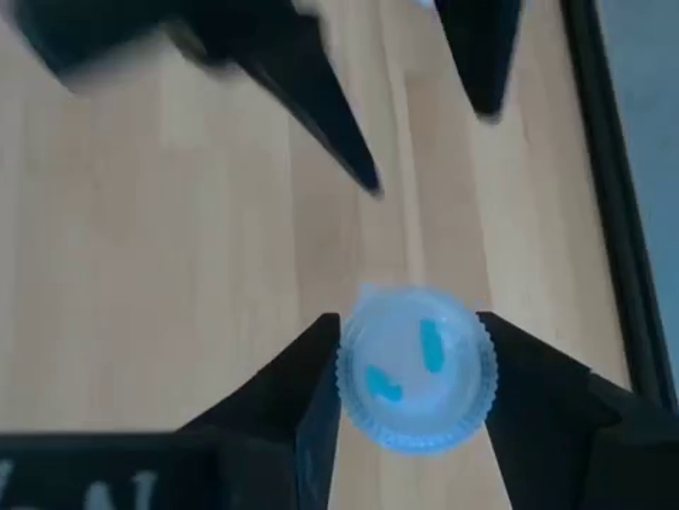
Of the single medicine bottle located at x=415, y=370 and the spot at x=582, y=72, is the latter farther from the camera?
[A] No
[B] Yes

[B] Yes

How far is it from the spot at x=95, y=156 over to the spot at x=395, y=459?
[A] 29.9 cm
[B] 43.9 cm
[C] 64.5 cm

[A] 29.9 cm

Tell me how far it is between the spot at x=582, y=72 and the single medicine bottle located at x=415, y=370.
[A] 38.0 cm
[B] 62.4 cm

[A] 38.0 cm

